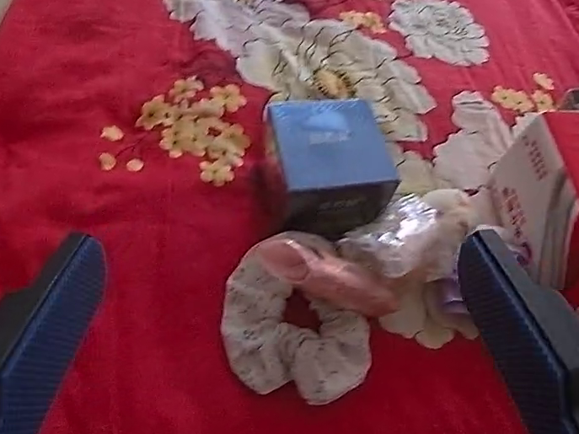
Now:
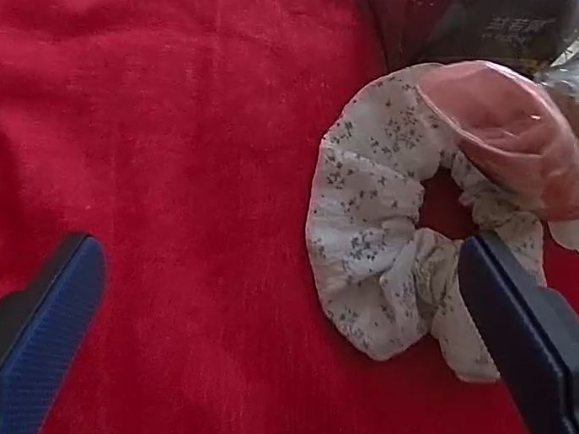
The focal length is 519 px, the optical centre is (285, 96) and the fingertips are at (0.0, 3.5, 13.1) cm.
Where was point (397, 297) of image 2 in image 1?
[267, 359]
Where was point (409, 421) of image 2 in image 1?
[283, 428]
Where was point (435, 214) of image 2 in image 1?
[293, 315]
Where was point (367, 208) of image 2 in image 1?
[252, 314]
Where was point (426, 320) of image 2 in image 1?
[287, 370]
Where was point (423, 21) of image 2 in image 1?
[282, 207]
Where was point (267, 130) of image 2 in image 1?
[197, 276]
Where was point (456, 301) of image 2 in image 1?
[298, 359]
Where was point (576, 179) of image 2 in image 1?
[366, 295]
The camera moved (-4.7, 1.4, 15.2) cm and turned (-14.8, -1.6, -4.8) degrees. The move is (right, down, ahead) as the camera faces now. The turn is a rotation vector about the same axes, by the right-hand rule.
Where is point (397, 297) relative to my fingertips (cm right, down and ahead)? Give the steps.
Match in image 1: (267, 359)
Lens distortion: too large to triangulate
Depth ≈ 15.1 cm
Right of the camera ≈ 3.5 cm
Down from the camera ≈ 6.3 cm
From the fingertips = (right, down, depth) - fingertips = (3.5, 6.3, 15.1) - (0.0, 3.5, 13.1) = (3.5, 2.8, 2.0) cm
Would closing now pinch that exact spot? no
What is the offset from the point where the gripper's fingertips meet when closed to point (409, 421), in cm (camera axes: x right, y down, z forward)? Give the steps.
Match in image 1: (283, 428)
Lens distortion: too large to triangulate
Depth ≈ 14.4 cm
Right of the camera ≈ 4.1 cm
Down from the camera ≈ 10.8 cm
From the fingertips = (right, down, depth) - fingertips = (4.1, 10.8, 14.4) - (0.0, 3.5, 13.1) = (4.1, 7.3, 1.3) cm
Would closing now pinch that exact spot? no
